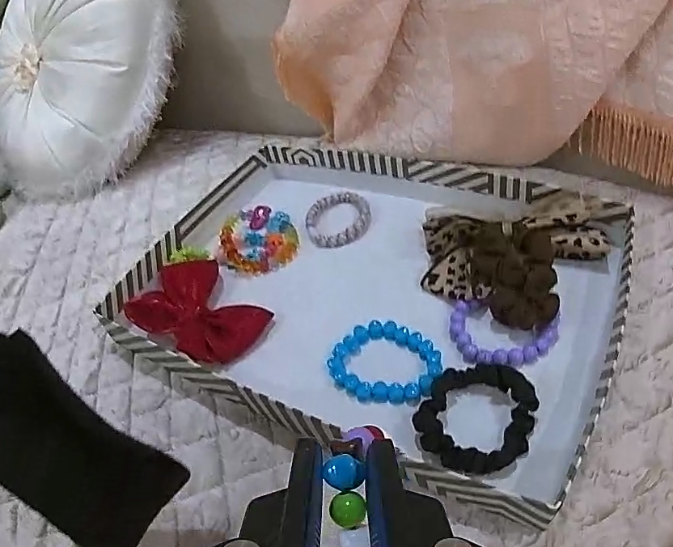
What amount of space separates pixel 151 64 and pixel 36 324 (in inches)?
12.20

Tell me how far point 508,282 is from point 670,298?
0.124 m

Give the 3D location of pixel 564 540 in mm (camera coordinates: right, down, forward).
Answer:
(110, 124, 195)

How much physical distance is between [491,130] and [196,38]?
40.3 centimetres

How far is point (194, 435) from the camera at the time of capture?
0.930ft

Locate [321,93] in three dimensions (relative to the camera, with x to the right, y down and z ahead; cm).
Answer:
(-1.5, -18.9, 49.9)

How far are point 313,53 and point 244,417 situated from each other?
34.1cm

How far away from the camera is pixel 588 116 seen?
13.79 inches

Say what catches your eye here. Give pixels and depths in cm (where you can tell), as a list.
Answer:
- striped-rim tray [489, 495]: 19.5 cm
- red bow [199, 317]: 32.8 cm
- multicoloured bead bracelet [348, 511]
- black scrunchie [476, 420]: 25.3 cm
- brown scrunchie [514, 256]: 30.9 cm
- purple bracelet [501, 339]

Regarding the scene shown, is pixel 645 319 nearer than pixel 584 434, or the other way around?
pixel 584 434

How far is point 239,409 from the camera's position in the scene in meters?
0.292

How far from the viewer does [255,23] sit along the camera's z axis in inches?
20.95

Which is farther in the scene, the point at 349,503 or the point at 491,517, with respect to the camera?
the point at 491,517

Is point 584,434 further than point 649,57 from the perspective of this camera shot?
No

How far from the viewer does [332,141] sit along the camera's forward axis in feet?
1.748

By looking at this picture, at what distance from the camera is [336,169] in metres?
0.432

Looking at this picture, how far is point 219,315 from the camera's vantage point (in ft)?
1.089

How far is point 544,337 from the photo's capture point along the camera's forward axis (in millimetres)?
273
